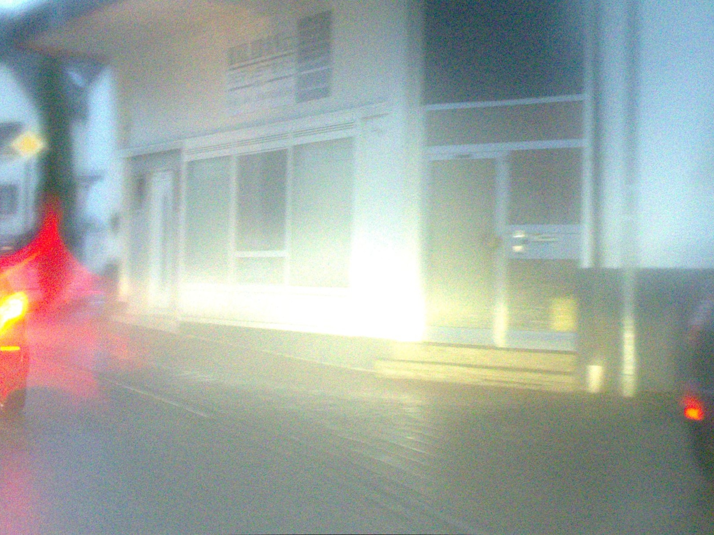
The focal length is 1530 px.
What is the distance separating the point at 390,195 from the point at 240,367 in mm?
2755

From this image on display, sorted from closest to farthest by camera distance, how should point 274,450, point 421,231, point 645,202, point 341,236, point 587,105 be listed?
point 274,450 → point 645,202 → point 587,105 → point 421,231 → point 341,236

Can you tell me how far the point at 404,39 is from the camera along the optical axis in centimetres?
1631

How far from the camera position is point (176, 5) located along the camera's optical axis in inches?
731

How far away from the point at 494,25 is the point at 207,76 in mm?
6905

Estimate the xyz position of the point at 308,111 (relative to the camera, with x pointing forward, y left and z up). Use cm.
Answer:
(1849, 59, 187)

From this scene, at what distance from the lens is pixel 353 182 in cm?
1656

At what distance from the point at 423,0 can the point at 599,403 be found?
494 centimetres

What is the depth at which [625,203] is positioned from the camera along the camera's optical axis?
527 inches

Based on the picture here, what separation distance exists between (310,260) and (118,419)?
19.2 ft

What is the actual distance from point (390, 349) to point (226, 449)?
5331 mm

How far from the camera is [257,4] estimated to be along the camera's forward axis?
18.2 metres

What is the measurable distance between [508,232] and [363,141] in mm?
2348

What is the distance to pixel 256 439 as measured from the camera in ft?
38.2

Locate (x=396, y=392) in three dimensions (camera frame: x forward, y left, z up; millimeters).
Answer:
(15019, -384, -1214)

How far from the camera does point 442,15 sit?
15780 millimetres

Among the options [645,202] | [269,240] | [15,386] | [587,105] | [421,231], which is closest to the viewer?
[15,386]

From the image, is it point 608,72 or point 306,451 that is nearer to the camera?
point 306,451

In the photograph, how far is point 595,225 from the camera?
13878 millimetres

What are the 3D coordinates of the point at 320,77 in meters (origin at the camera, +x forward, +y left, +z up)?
(18.17, 0.43, 2.24)

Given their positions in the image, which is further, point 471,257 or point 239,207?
point 239,207

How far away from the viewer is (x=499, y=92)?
1530 centimetres
